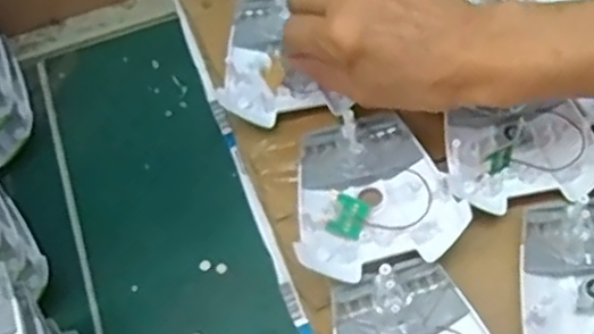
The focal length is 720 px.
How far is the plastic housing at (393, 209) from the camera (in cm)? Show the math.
Edges: (298, 209), (471, 209)
Physical size ≈ 10.7 cm
Apparent size = 471 − 298 = 173 px
Distance from the camera = focal length × physical size ÷ apparent size = 720 × 10.7 ÷ 173 = 44.5 cm
